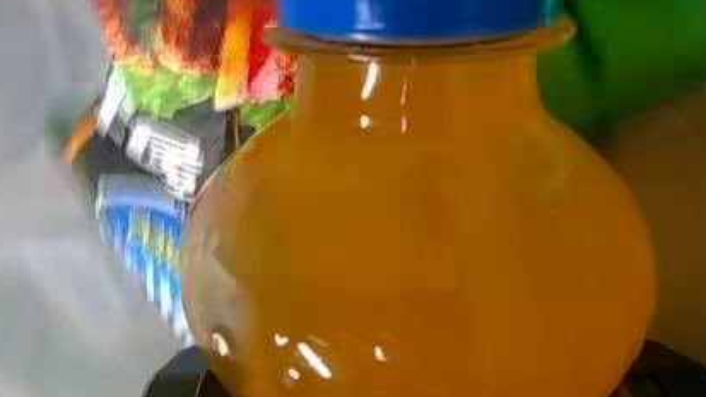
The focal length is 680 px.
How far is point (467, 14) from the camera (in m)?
0.062
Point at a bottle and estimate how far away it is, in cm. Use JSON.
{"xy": [416, 360], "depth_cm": 6.6}
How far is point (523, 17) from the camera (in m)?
0.064
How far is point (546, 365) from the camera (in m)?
0.067
